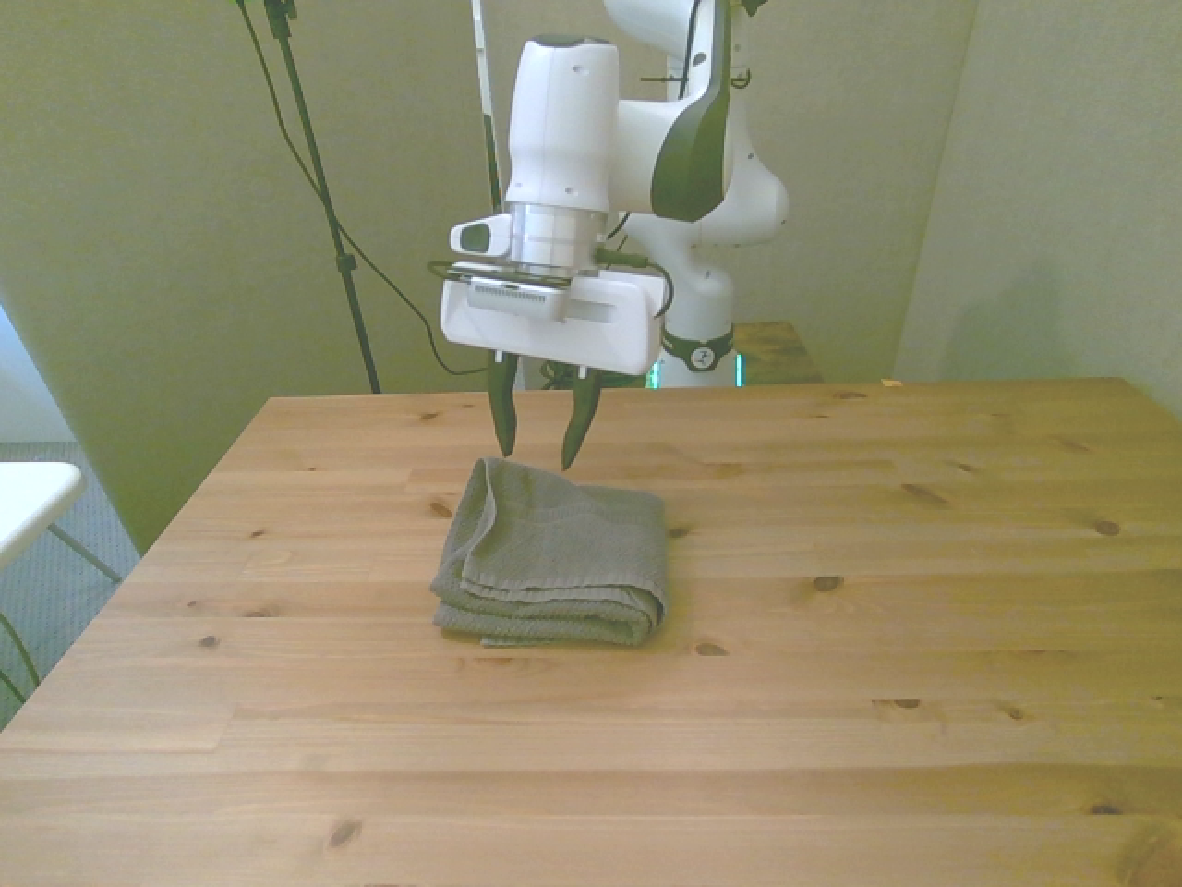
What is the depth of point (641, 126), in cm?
61.4
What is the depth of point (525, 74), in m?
0.553
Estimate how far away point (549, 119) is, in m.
0.548
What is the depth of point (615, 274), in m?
0.602
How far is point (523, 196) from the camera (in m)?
0.574
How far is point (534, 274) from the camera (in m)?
0.601
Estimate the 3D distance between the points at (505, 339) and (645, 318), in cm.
13.2
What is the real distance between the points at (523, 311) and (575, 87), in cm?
18.0
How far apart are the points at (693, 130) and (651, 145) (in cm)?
3.7
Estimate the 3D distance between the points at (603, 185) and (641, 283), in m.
0.084
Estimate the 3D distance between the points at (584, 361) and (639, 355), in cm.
5.1
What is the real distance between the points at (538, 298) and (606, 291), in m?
0.064
